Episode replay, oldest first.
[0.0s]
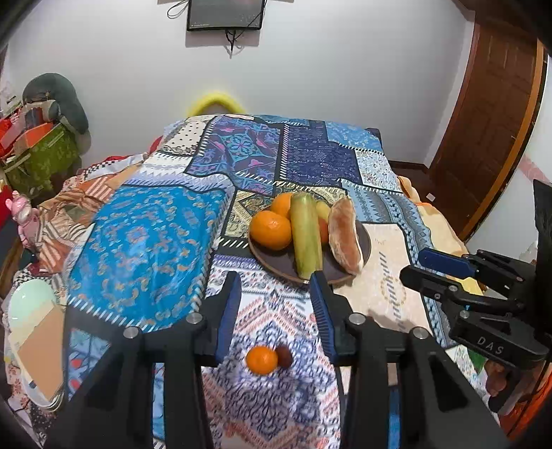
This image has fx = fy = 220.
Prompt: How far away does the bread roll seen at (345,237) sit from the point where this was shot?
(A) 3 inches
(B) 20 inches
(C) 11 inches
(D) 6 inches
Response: C

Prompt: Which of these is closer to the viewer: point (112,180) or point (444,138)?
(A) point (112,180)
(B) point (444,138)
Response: A

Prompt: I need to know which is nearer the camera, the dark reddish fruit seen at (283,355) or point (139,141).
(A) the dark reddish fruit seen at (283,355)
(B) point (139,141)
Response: A

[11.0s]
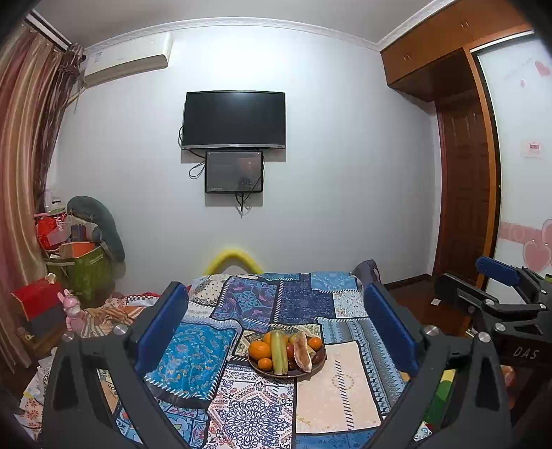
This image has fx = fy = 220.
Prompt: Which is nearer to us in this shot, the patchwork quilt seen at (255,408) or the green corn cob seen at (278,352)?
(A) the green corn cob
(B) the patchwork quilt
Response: B

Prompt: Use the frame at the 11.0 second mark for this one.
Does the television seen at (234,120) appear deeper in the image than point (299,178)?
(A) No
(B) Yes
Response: A

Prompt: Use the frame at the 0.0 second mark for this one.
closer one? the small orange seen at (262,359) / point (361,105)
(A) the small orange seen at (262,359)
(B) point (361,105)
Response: A

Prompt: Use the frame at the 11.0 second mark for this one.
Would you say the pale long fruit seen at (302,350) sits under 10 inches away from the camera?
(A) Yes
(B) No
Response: B

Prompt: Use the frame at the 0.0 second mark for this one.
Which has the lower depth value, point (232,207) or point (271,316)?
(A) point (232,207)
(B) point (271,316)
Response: B

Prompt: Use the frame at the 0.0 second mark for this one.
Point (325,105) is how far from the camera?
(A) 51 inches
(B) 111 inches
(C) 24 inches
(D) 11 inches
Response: A

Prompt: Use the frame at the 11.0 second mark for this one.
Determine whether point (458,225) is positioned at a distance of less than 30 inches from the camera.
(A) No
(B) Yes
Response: A

